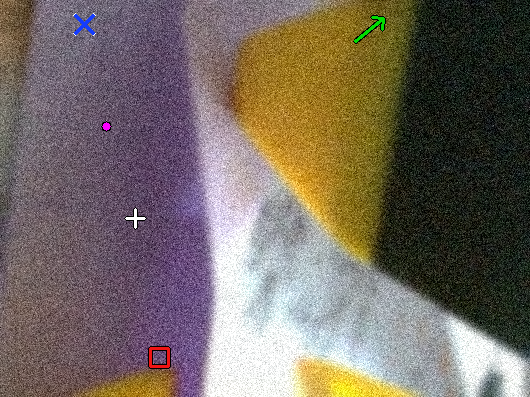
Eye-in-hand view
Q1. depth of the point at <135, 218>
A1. 10.3 cm.

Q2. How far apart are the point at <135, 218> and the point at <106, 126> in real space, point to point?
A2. 1.8 cm.

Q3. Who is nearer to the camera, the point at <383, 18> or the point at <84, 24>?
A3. The point at <383, 18>.

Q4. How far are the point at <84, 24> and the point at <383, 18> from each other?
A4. 5.0 cm.

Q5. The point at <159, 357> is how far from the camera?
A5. 11.1 cm.

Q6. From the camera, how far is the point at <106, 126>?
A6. 9.5 cm.

